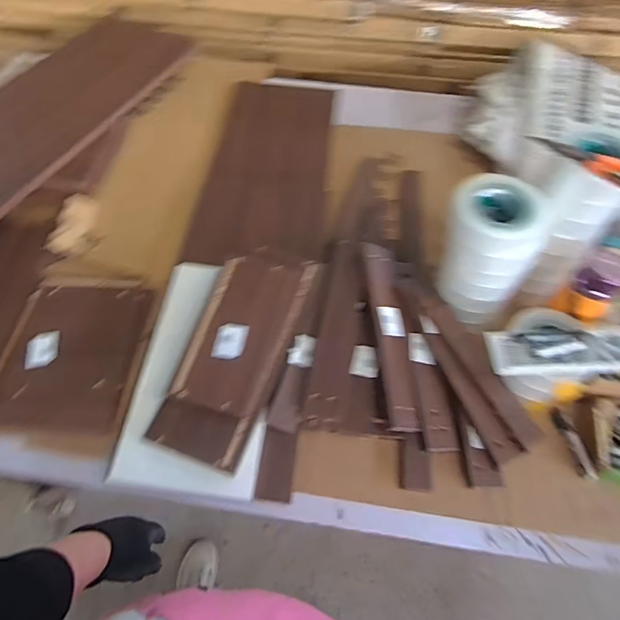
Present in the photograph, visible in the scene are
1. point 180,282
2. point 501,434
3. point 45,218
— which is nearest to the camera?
point 501,434

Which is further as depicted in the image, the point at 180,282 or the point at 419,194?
the point at 419,194

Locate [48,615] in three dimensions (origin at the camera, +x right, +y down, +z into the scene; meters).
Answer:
(-0.208, 0.242, 0.371)

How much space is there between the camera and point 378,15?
4.624 feet

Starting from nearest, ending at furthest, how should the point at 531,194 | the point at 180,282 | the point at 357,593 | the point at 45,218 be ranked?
1. the point at 531,194
2. the point at 180,282
3. the point at 45,218
4. the point at 357,593

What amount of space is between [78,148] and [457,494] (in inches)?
44.90

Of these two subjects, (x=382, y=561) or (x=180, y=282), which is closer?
(x=180, y=282)

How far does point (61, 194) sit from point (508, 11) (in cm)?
135.0

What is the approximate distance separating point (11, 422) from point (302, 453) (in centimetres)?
53.6

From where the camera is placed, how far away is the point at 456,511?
2.575 ft

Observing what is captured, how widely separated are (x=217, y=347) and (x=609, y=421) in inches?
27.08

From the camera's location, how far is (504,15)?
1374 mm

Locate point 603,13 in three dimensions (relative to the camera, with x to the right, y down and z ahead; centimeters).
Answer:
(80.3, -81.2, 126.0)

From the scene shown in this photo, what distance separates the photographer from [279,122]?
3.942 feet

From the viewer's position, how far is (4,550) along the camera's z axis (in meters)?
1.295

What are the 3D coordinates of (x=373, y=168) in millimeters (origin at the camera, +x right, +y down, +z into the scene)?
(163, -364, 1184)

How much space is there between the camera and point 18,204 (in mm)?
1025

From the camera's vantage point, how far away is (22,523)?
1.332m

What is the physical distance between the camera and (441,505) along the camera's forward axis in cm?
79.1

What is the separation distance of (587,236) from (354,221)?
0.488m

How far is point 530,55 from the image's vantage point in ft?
4.040

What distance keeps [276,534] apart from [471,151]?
1.154 meters

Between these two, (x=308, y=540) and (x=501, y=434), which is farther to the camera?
(x=308, y=540)
